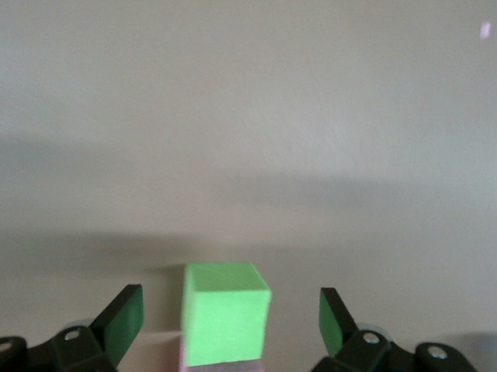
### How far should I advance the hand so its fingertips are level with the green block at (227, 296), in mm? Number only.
42

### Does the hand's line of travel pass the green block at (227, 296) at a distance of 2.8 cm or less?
yep

